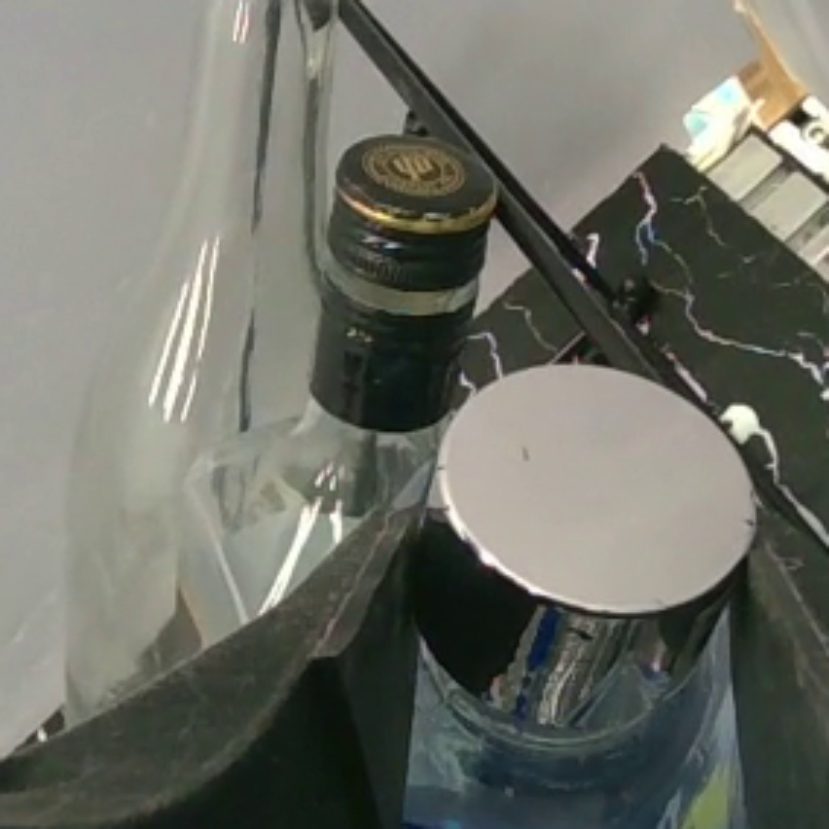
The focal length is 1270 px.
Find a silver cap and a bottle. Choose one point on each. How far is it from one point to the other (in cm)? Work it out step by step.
Silver cap: at (585, 538), depth ≈ 12.6 cm
Bottle: at (199, 375), depth ≈ 31.2 cm
Offset across the image ≈ 9.9 cm
Depth offset = 31.2 − 12.6 = 18.6 cm
Distance = √(offset across the image² + depth offset²) = √(9.9² + 18.6²) = 21.1 cm
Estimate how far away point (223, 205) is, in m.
0.299
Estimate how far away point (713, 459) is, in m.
0.135
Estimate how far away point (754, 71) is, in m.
0.504
